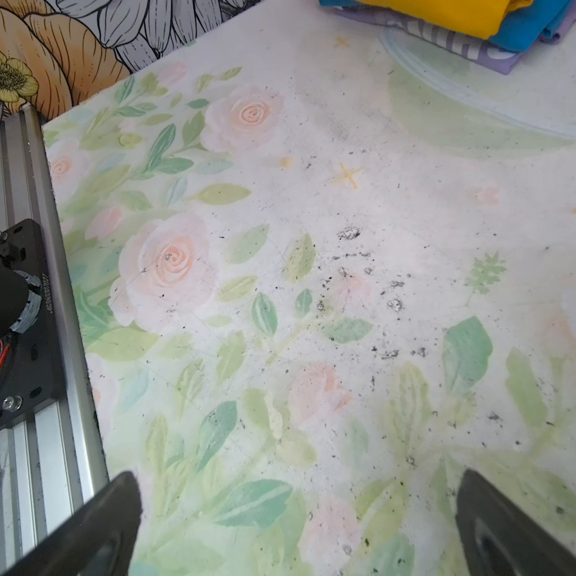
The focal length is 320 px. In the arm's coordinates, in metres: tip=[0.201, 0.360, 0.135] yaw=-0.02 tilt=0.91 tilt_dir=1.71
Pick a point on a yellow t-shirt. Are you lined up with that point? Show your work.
Yellow t-shirt: at (480, 22)
Spot straight below the gripper: (334, 471)
Gap right in the image ≈ 0.152 m
Gap up in the image ≈ 0.339 m
Image right, in the arm's axes = (cos(yaw), sin(yaw)) = (cos(-0.02), sin(-0.02)) = (1.000, -0.020)
Image up, in the arm's axes = (-sin(yaw), cos(yaw)) = (0.020, 1.000)
Move = gap right × image right + gap up × image up = 0.152 × (1.000, -0.020) + 0.339 × (0.020, 1.000) = (0.159, 0.336) m
New position = tip + move = (0.201, 0.360) + (0.159, 0.336) = (0.360, 0.696) m
Length of the move = √(0.159² + 0.336²) = 0.372 m
Lined up (within 0.02 m)? 0.372 ≥ 0.02, so no
